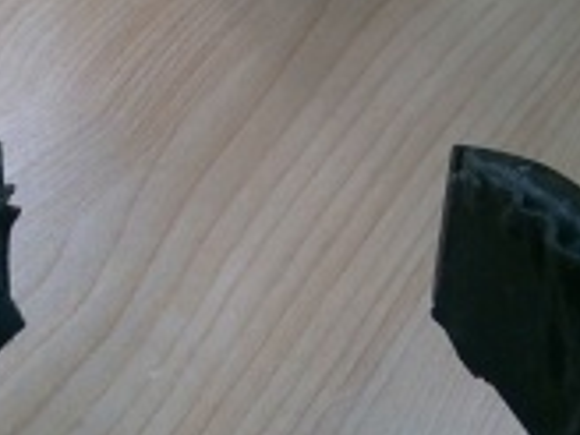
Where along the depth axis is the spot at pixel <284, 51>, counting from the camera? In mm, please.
216 mm
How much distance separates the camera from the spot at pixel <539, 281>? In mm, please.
89 mm
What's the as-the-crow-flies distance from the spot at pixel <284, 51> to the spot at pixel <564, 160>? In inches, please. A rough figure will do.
4 in
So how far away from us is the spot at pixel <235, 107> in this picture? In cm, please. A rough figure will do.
20 cm
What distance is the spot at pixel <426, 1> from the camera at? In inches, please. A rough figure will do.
10 in
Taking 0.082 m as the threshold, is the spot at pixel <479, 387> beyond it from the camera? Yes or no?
yes
